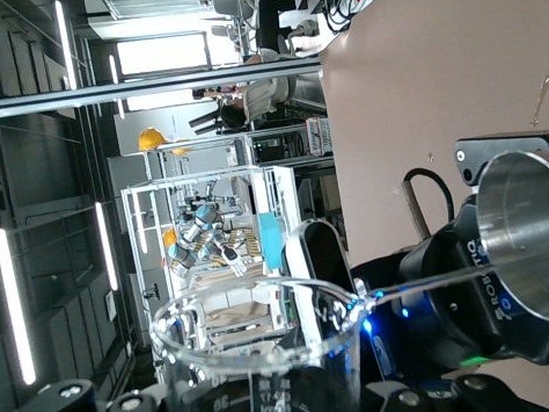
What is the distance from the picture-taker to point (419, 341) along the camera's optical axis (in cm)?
23.5

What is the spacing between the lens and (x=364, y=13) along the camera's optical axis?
0.929 metres

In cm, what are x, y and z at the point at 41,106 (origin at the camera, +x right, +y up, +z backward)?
(-63.3, 27.3, -126.1)

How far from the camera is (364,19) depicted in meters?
0.935

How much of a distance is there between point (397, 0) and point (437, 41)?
0.154 meters

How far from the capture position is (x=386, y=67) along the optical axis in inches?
34.08

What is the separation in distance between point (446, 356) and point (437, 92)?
557mm

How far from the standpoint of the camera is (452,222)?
0.235 metres

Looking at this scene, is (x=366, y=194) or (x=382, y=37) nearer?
(x=382, y=37)

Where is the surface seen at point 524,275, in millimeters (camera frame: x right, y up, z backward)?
(76, -21, -130)

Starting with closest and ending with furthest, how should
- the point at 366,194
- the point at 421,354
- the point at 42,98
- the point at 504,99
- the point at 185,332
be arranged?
the point at 185,332
the point at 421,354
the point at 504,99
the point at 366,194
the point at 42,98

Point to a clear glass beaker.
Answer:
(256,367)

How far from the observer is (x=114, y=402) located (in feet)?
0.374

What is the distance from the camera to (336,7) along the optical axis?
1.017m

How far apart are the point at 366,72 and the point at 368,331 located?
83.7cm

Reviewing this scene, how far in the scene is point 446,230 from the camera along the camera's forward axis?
0.235 meters

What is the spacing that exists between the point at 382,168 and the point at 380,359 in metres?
0.789

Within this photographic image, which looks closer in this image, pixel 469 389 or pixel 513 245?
pixel 469 389
